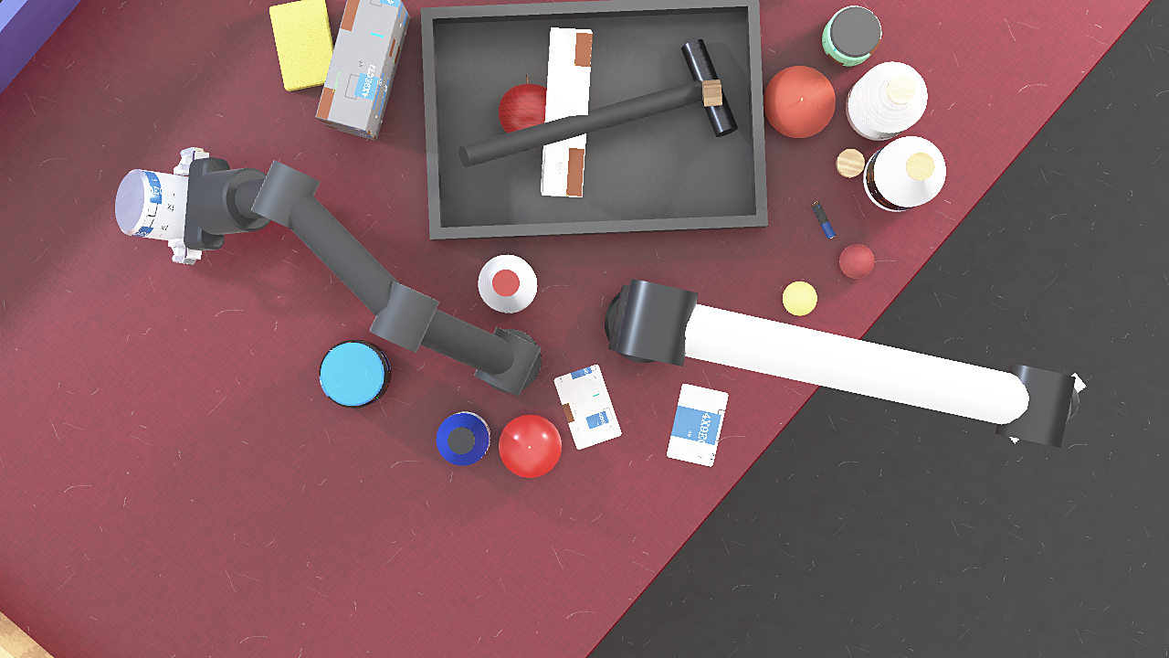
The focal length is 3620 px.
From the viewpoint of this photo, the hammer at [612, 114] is 405 centimeters away.
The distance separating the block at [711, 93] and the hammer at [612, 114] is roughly 12 centimeters.
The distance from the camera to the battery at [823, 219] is 413 centimeters.
